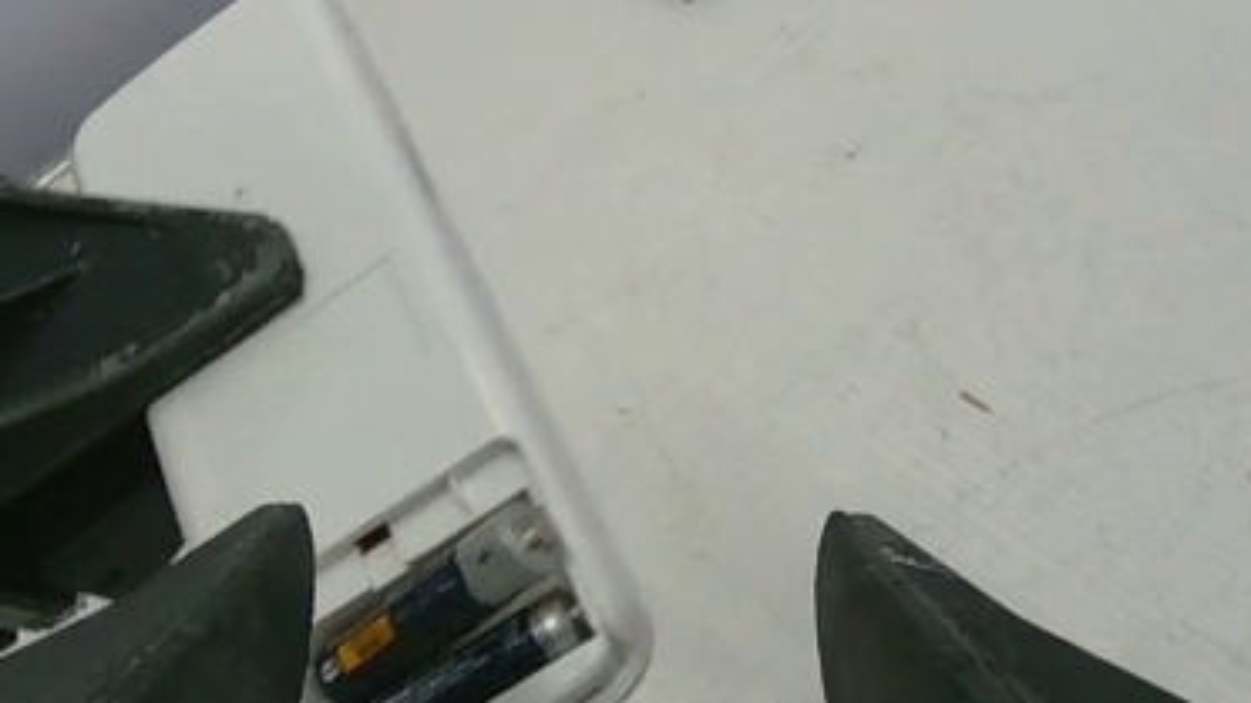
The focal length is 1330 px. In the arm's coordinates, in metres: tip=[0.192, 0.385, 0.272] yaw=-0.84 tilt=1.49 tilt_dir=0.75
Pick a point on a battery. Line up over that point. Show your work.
Battery: at (482, 576)
Spot straight below the gripper: (587, 606)
Gap right in the picture ≈ -0.013 m
Gap up in the picture ≈ 0.004 m
Picture right, in the arm's axes = (cos(yaw), sin(yaw)) = (cos(-0.84), sin(-0.84)) = (0.667, -0.745)
Picture up, in the arm's axes = (-sin(yaw), cos(yaw)) = (0.745, 0.667)
Move = gap right * picture right + gap up * picture up = -0.013 * (0.667, -0.745) + 0.004 * (0.745, 0.667) = (-0.006, 0.012) m
New position = tip + move = (0.192, 0.385) + (-0.006, 0.012) = (0.186, 0.397) m
Length of the move = sqrt((-0.006)^2 + 0.012^2) = 0.013 m
Lined up before moving (within 0.02 m)? 0.013 < 0.02, so yes
